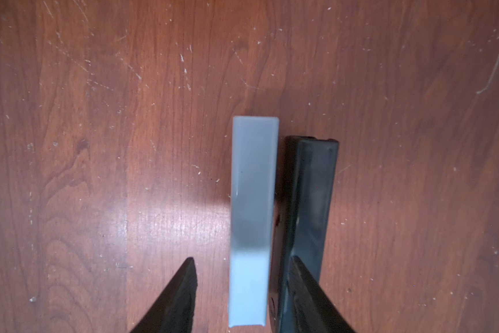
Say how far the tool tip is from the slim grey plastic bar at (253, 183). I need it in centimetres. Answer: 4.2 centimetres in a straight line.
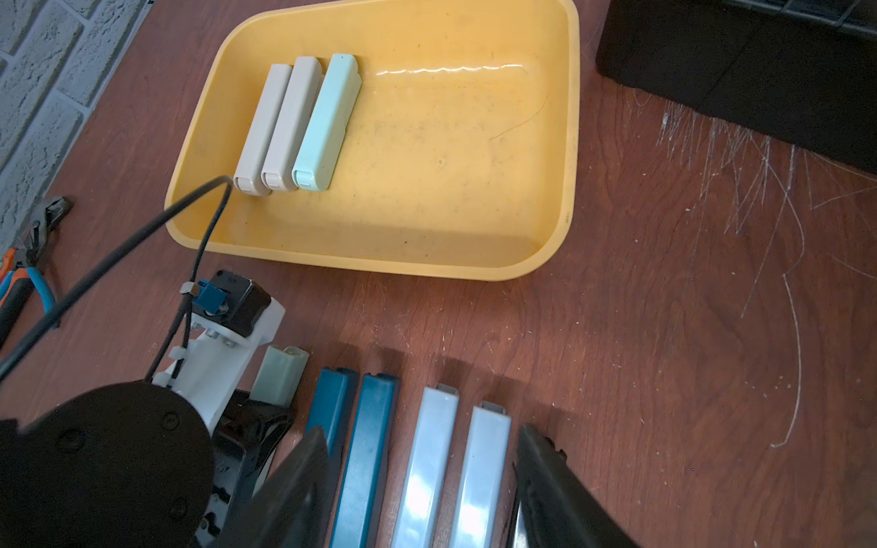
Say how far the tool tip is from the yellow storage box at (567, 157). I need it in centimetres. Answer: 19.3 centimetres in a straight line.
